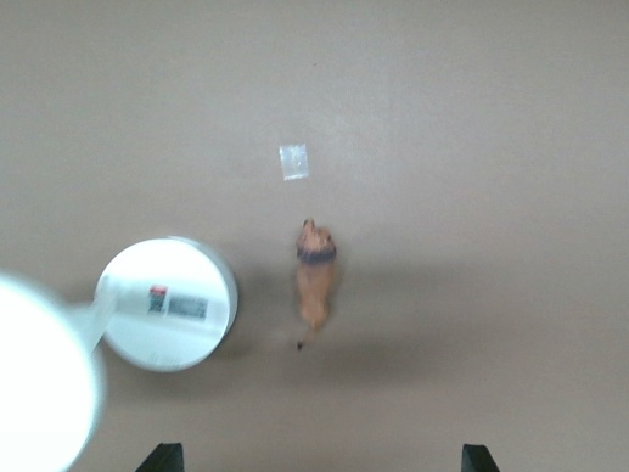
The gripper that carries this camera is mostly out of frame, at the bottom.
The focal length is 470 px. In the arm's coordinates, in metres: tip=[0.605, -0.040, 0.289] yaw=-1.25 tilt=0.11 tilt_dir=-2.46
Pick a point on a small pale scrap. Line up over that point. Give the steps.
Small pale scrap: pixel (293, 162)
Where the gripper would land: (331, 283)
Gap right in the picture ~ -0.031 m
Gap up in the picture ~ 0.115 m
Picture right, in the arm's axes = (cos(yaw), sin(yaw)) = (cos(-1.25), sin(-1.25)) = (0.315, -0.949)
Picture up, in the arm's axes = (-sin(yaw), cos(yaw)) = (0.949, 0.315)
Move = gap right * picture right + gap up * picture up = -0.031 * (0.315, -0.949) + 0.115 * (0.949, 0.315) = (0.099, 0.066) m
Goal = tip + move = (0.605, -0.040) + (0.099, 0.066) = (0.704, 0.026) m
Distance to move = sqrt(0.099**2 + 0.066**2) = 0.119 m
Lined up before moving (within 0.02 m)? 0.119 >= 0.02, so no
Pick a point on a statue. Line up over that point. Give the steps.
Statue: pixel (316, 275)
Where the gripper would land: (331, 283)
Gap right in the picture ~ -0.011 m
Gap up in the picture ~ 0.018 m
Picture right, in the arm's axes = (cos(yaw), sin(yaw)) = (cos(-1.25), sin(-1.25)) = (0.315, -0.949)
Picture up, in the arm's axes = (-sin(yaw), cos(yaw)) = (0.949, 0.315)
Move = gap right * picture right + gap up * picture up = -0.011 * (0.315, -0.949) + 0.018 * (0.949, 0.315) = (0.014, 0.016) m
Goal = tip + move = (0.605, -0.040) + (0.014, 0.016) = (0.619, -0.024) m
Distance to move = sqrt(0.014**2 + 0.016**2) = 0.021 m
Lined up before moving (within 0.02 m)? 0.021 >= 0.02, so no
